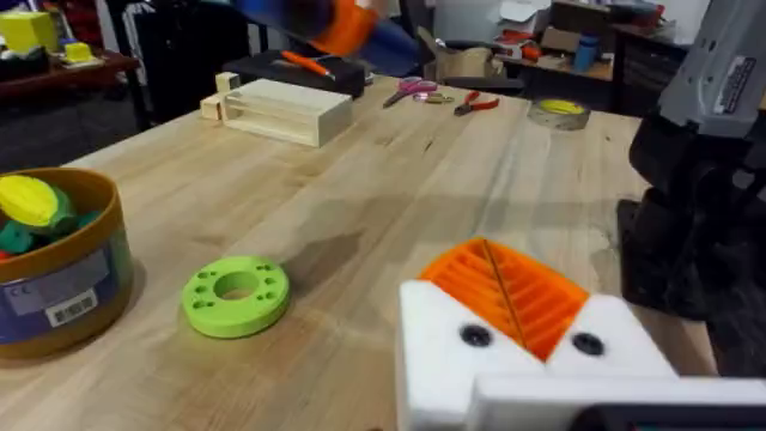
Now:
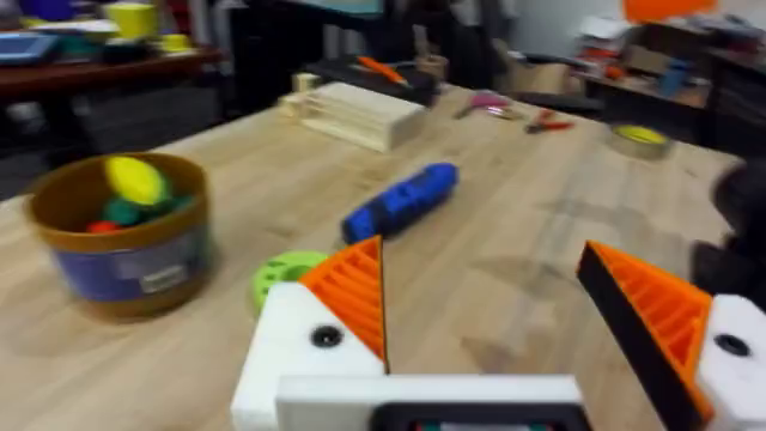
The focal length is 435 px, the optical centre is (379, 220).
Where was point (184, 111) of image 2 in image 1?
[100, 128]
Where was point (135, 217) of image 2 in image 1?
[29, 242]
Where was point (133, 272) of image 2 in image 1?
[33, 305]
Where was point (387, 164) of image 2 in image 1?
[319, 158]
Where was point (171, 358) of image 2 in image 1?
[93, 394]
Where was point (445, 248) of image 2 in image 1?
[386, 236]
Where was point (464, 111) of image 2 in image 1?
[394, 99]
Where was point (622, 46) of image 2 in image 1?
[536, 27]
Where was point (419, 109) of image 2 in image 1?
[348, 100]
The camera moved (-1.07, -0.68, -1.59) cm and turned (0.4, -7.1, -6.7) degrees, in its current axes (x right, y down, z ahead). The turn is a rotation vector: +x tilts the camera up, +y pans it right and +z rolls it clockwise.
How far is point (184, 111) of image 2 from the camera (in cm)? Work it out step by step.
Match in image 1: (100, 128)
Lens distortion: small
With the camera's turn undone = (100, 128) rotated by (-0.4, 7.1, 6.7) degrees = (182, 110)
Parallax in x = 182 − 184 = -2 px, too small to triangulate
Depth ≈ 302.7 cm
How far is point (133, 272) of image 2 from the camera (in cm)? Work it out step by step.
Match in image 1: (33, 305)
Lens distortion: small
With the camera's turn undone = (33, 305) rotated by (-0.4, 7.1, 6.7) degrees = (106, 266)
Parallax in x = 106 − 133 = -27 px
Pixels from centre = 106 − 379 = -273 px
Depth = (focal length × move right − pixels from centre × move ahead) ÷ parallax = (435 × (-1.07) − (-273) × (-1.59)) ÷ (-27) = (-465.45 − 434.07) ÷ (-27) = -899.52 ÷ (-27) = 33.3 cm
